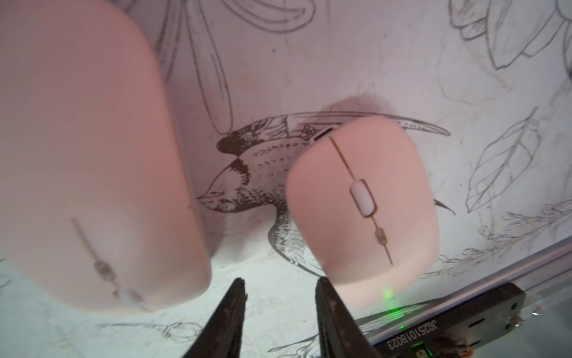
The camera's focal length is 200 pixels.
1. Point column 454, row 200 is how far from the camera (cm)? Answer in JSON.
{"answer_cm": 11.9}
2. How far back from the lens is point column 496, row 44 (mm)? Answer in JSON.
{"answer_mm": 85}
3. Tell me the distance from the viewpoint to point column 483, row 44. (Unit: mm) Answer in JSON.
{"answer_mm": 84}
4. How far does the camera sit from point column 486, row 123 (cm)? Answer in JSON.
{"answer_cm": 10.0}
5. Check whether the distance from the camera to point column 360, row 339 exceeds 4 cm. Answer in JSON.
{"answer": true}
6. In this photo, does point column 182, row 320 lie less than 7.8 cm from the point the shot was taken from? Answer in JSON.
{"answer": false}
